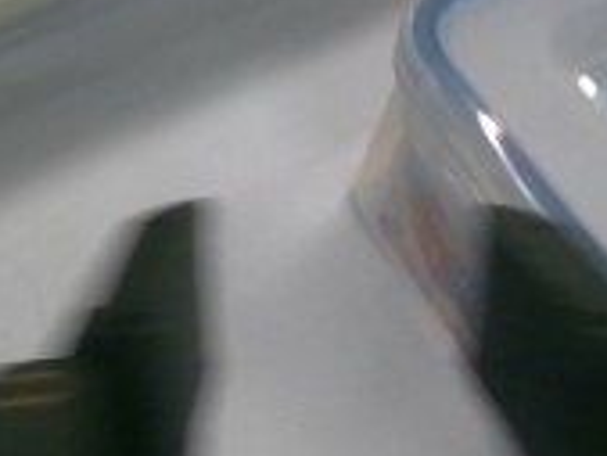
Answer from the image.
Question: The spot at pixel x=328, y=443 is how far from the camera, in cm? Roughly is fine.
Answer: The camera is 18 centimetres from the spot at pixel x=328, y=443.

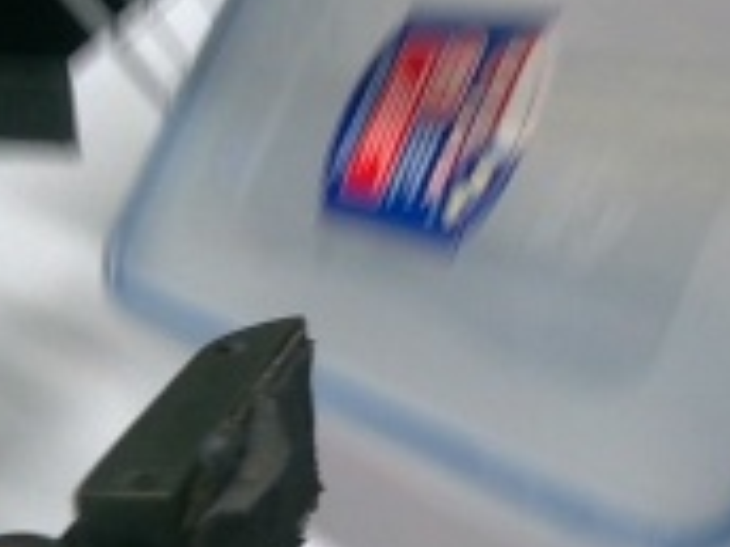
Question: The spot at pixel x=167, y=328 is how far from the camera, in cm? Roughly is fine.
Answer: The camera is 23 centimetres from the spot at pixel x=167, y=328.

